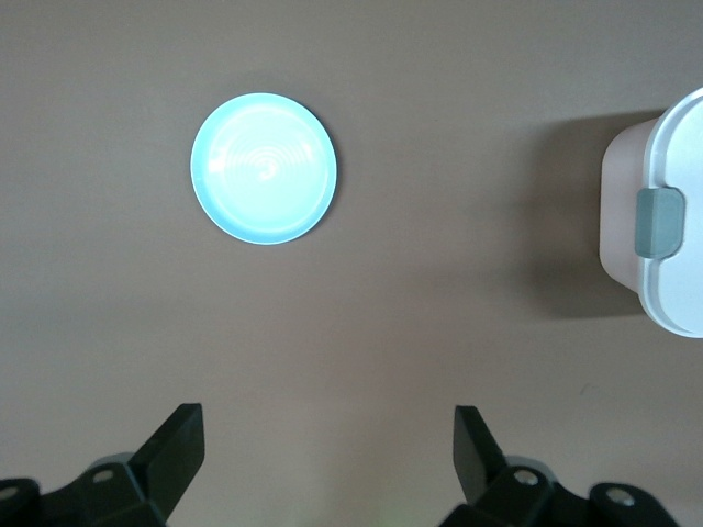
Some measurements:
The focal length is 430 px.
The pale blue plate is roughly 18.6 centimetres across.
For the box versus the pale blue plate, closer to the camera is the box.
